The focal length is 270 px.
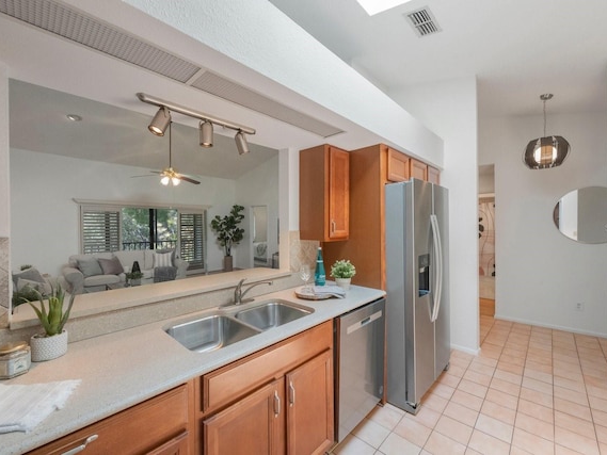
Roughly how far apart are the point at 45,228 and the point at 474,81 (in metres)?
7.25

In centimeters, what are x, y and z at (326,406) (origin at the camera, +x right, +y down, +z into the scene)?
(14, 104, 158)

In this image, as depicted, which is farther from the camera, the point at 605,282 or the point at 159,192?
the point at 159,192

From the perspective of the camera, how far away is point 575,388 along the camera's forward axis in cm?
225

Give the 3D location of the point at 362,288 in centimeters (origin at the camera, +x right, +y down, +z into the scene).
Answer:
(47, 49, 217)

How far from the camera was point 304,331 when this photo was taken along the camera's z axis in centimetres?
145

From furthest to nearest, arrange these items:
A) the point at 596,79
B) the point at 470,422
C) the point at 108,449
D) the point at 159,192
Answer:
the point at 159,192, the point at 596,79, the point at 470,422, the point at 108,449

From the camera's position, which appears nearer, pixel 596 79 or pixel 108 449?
pixel 108 449

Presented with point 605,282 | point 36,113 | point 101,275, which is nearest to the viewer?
point 605,282

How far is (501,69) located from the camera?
2634 mm

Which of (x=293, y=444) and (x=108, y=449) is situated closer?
(x=108, y=449)

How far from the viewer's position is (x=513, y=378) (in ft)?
7.89

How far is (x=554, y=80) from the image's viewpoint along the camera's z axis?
2.75 m

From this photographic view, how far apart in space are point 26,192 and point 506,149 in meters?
8.01

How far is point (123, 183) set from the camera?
19.9 ft

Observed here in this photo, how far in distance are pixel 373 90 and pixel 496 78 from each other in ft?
6.19

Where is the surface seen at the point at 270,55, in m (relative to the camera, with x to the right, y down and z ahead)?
(-0.14, -0.73, 1.15)

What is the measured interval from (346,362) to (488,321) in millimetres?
3215

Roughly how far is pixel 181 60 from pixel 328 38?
1.71m

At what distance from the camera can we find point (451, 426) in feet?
6.05

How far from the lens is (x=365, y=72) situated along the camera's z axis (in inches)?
113

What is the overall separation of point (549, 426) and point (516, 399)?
29 centimetres

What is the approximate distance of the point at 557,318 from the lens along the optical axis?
3.54m
